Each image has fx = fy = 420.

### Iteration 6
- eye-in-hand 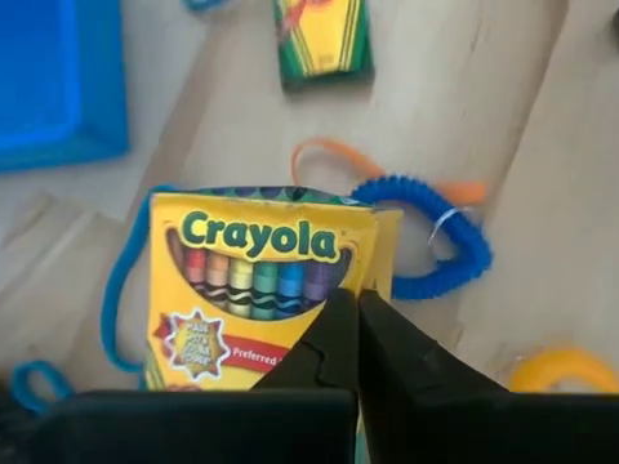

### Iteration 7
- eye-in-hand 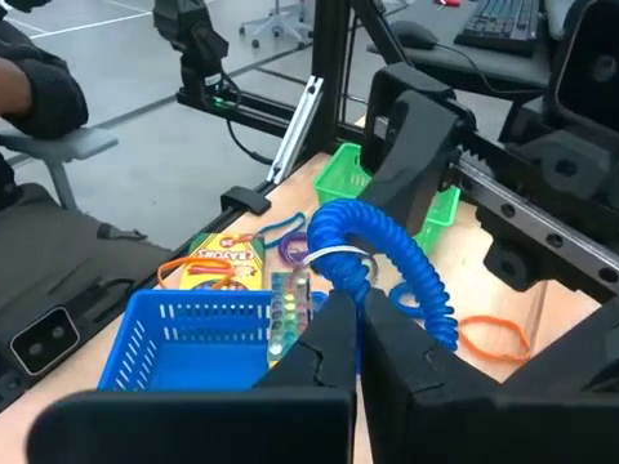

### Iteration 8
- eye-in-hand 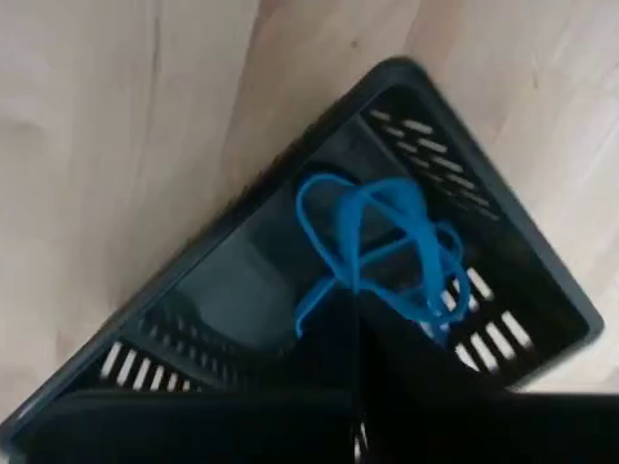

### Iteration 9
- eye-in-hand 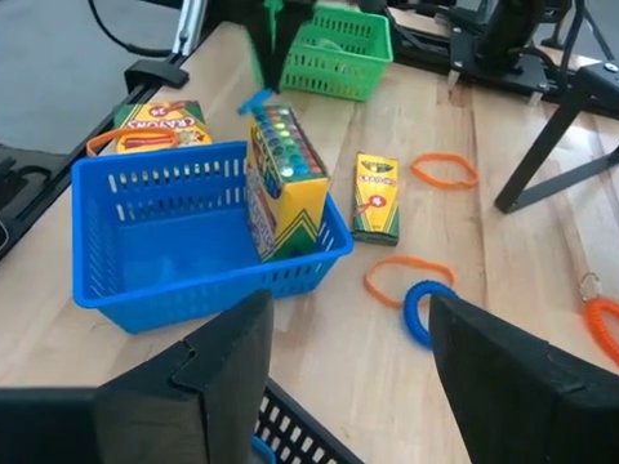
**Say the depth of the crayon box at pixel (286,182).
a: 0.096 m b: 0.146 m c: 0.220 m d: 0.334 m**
c

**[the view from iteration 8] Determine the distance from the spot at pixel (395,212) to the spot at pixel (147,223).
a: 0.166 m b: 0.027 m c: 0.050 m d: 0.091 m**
d

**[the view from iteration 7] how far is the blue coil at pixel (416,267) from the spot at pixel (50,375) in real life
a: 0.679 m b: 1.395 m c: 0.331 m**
c

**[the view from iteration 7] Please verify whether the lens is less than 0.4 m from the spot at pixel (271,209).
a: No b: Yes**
a

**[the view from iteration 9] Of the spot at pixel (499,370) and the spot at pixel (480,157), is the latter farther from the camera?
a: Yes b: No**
a

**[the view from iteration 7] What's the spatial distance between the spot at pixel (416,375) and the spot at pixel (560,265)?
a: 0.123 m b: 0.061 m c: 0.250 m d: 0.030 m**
a

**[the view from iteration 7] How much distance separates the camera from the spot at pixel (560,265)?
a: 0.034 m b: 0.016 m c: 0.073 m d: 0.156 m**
d

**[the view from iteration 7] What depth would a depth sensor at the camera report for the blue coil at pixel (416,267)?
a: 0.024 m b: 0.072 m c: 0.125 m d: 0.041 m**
c

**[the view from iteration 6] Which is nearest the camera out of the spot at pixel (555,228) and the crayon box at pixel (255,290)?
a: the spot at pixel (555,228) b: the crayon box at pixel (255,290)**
b

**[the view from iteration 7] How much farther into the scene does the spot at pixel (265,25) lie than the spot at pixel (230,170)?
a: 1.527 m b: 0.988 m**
a

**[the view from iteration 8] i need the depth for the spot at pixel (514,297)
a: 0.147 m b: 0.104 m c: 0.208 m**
a

